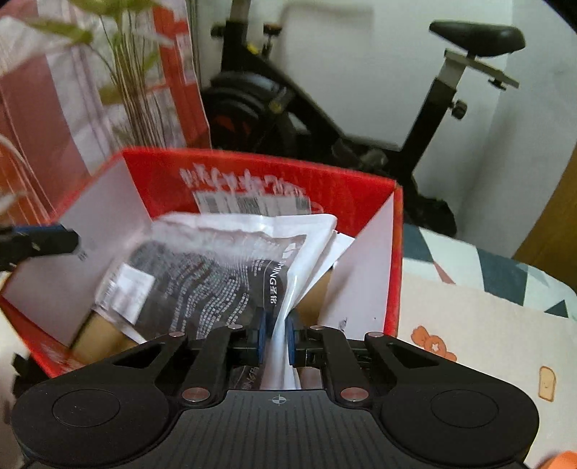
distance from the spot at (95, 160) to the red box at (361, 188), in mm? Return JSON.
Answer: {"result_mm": 546}
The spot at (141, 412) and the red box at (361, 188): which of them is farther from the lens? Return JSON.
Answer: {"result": "red box at (361, 188)"}
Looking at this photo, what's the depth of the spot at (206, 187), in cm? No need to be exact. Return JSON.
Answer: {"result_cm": 26}
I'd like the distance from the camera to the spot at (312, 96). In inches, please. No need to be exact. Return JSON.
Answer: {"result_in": 35}
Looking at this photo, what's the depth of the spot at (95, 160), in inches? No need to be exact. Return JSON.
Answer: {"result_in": 18}
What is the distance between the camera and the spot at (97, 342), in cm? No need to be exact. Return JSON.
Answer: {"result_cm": 24}
